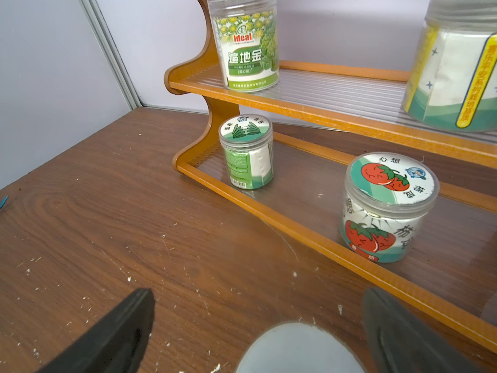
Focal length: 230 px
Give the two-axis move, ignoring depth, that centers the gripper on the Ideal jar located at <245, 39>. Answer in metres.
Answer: Left: 0.005 metres, then up: 0.100 metres.
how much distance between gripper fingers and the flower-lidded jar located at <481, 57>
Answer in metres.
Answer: ~0.216 metres.
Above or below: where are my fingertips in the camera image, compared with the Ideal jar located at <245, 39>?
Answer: Below.
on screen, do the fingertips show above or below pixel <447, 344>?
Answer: Above.
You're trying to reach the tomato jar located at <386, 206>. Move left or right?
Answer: Right.
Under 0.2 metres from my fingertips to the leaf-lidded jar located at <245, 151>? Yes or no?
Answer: No.
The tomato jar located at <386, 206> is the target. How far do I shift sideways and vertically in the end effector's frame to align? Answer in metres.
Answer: Right: 0.129 metres, then down: 0.033 metres.
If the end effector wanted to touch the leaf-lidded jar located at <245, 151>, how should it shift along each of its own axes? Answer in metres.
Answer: Left: 0.005 metres, then down: 0.031 metres, then forward: 0.242 metres.
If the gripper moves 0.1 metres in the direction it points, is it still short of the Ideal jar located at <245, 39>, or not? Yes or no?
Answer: Yes.
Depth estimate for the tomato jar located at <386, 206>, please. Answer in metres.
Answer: ~0.211 metres.
